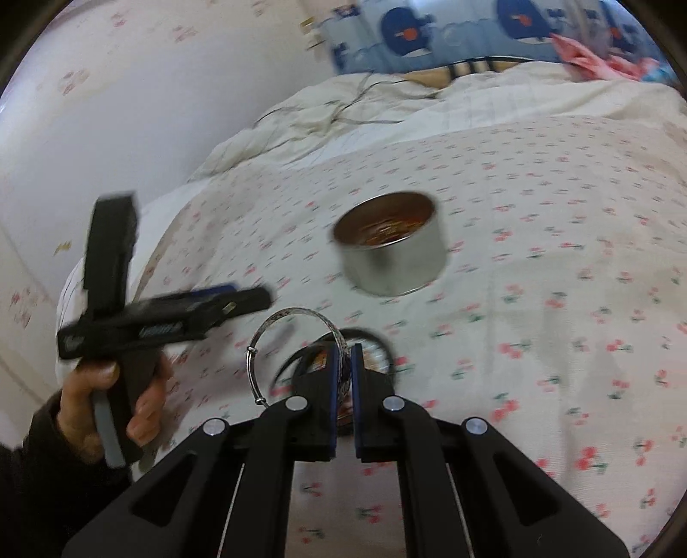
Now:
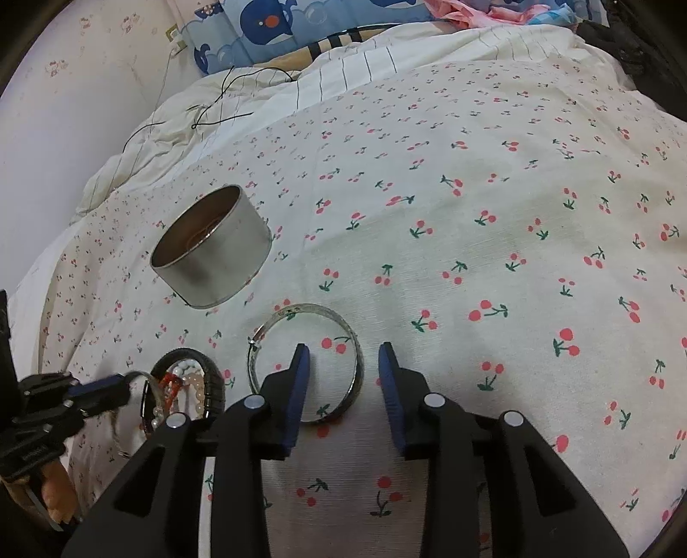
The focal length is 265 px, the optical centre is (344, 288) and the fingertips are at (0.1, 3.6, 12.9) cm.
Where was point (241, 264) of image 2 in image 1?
[425, 265]
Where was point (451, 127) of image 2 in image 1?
[599, 191]
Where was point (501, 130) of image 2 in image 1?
[635, 202]
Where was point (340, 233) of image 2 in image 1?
[522, 260]
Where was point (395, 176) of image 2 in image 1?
[562, 225]
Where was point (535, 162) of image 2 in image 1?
[658, 239]
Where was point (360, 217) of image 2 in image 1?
[540, 251]
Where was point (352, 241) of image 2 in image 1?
[533, 270]
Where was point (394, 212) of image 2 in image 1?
[566, 256]
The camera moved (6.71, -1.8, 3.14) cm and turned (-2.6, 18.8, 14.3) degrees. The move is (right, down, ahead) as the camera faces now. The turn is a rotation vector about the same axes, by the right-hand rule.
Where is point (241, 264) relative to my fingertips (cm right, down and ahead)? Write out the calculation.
In image 1: (425, 265)
Lens distortion: too large to triangulate
Depth ≈ 17.9 cm
Right of the camera ≈ -7.4 cm
Down from the camera ≈ -1.7 cm
Offset = (right, down, depth) - fingertips = (-7.4, -1.7, 17.9) - (0.1, 3.6, 12.9) = (-7.5, -5.3, 5.0) cm
Is that point where the fingertips would close? no
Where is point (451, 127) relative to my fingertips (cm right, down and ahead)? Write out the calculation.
In image 1: (599, 191)
Lens distortion: too large to triangulate
Depth ≈ 18.8 cm
Right of the camera ≈ 9.3 cm
Down from the camera ≈ -14.1 cm
Offset = (right, down, depth) - fingertips = (9.3, -14.1, 18.8) - (0.1, 3.6, 12.9) = (9.2, -17.7, 5.9) cm
Is that point where the fingertips would close? no
